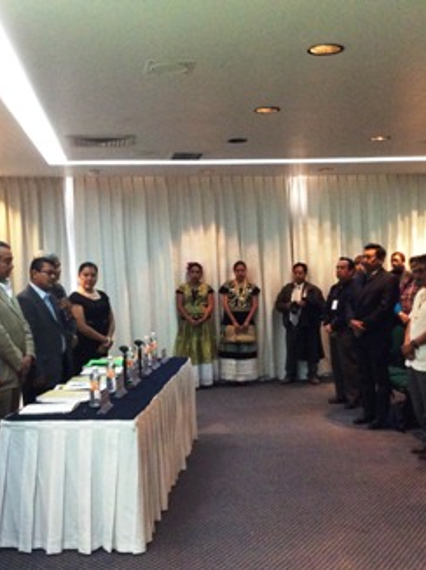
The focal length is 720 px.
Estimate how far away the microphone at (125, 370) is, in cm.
492.8
